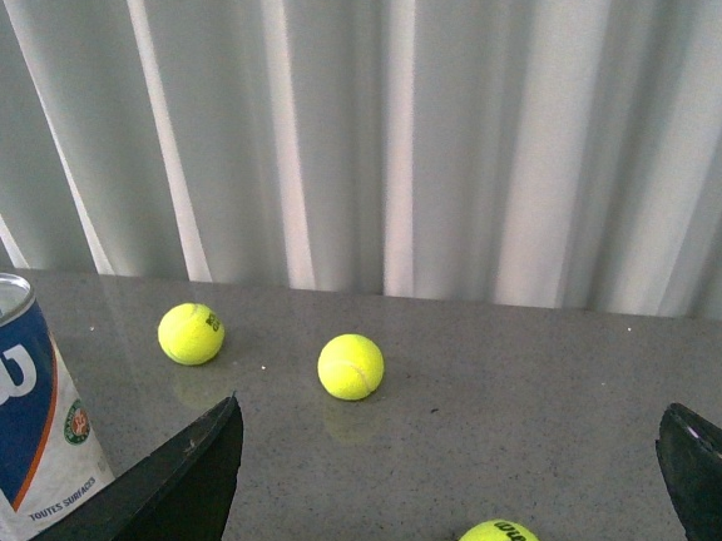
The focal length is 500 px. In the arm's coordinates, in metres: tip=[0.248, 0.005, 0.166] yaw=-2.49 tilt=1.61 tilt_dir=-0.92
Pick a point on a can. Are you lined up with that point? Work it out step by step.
Can: pixel (38, 423)
Spot straight below the gripper: below the image
Gap right in the image ≈ -0.205 m
Gap up in the image ≈ 0.125 m
Image right, in the arm's axes = (cos(yaw), sin(yaw)) = (cos(-2.49), sin(-2.49)) = (-0.795, -0.606)
Image up, in the arm's axes = (-sin(yaw), cos(yaw)) = (0.606, -0.795)
Move = gap right · image right + gap up · image up = -0.205 · (-0.795, -0.606) + 0.125 · (0.606, -0.795) = (0.239, 0.025) m
New position = tip + move = (0.248, 0.005) + (0.239, 0.025) = (0.487, 0.030) m
Length of the move = √(0.239² + 0.025²) = 0.240 m
Lined up (within 0.02 m)? 0.240 ≥ 0.02, so no
